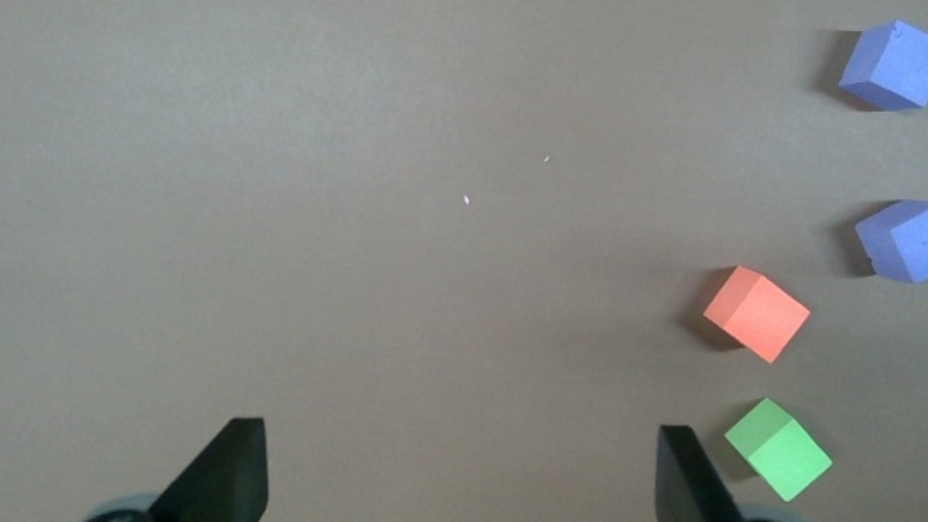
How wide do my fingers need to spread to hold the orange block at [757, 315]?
roughly 8.4 cm
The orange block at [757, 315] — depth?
roughly 62.4 cm
